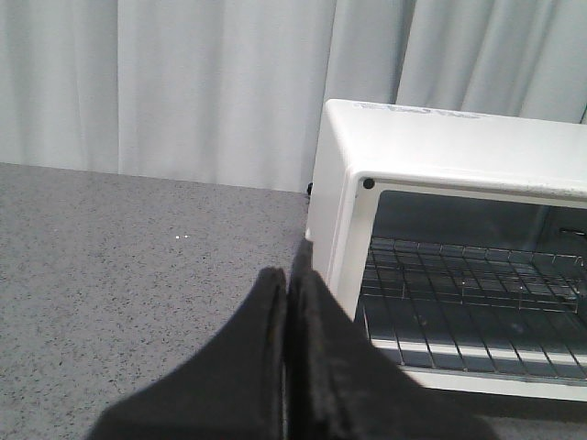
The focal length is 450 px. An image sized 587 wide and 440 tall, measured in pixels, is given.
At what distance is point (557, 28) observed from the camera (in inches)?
25.56

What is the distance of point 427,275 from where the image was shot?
497 millimetres

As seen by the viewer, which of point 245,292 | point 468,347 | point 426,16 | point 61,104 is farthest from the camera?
point 61,104

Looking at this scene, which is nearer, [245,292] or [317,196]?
[317,196]

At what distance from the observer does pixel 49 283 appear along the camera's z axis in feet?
1.55

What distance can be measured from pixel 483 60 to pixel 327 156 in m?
0.38

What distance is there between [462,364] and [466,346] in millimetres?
27

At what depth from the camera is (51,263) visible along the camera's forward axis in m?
0.51

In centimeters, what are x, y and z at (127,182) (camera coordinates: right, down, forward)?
(-26.4, -2.6, 71.2)

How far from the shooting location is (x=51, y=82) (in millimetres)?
667

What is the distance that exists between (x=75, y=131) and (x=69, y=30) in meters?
0.15

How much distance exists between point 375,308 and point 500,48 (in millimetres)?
450

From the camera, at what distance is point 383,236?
520mm

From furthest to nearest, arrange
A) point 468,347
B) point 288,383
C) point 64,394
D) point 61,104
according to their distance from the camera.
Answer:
point 61,104 → point 468,347 → point 64,394 → point 288,383

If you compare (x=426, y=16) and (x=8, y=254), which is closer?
(x=8, y=254)

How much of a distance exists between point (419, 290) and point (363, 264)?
0.16 meters

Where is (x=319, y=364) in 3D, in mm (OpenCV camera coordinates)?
(4, 27, 74)

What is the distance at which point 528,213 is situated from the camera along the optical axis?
0.51 m

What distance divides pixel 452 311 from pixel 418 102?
0.34 meters

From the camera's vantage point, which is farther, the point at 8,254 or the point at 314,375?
the point at 8,254

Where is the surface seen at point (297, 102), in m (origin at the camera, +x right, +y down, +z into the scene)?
(0.005, -0.150, 0.691)

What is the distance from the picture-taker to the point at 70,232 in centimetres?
56.6

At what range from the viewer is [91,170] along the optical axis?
73.2cm
